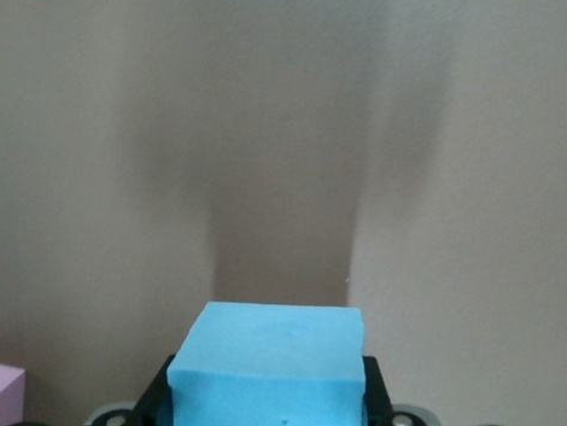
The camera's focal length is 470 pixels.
Q: Can you tell me which is farther away, point (456, 194) or the light blue block located at (267, 378)? Answer in a sentence.
A: Point (456, 194), it's more distant.
Q: Can you tell me which is farther away, point (414, 91) or point (48, 400)? Answer in a sentence.
A: Point (48, 400), it's more distant.
Q: How far does point (91, 81) lie from the point of view of this shot? Report lengths in cm. Answer in a sentence.
A: I'd say 21.7 cm.
Q: How far off is point (436, 231) from whoever took this picture? Report lengths in cm. Tell me briefly.
A: Looks like 21.7 cm.
Q: From where this photo was taken, how far away is point (217, 170)? Report lengths in cm. Tell me briefly.
A: About 22.0 cm from the camera.
Q: Give the depth of point (278, 157) relative to the camera. Report lengths in cm. Tell me briefly.
A: Roughly 21.6 cm from the viewpoint.
Q: How far is the light blue block located at (267, 378) away from point (91, 81)? Report lengths in cm. Tell me briefly.
A: Around 16.0 cm.
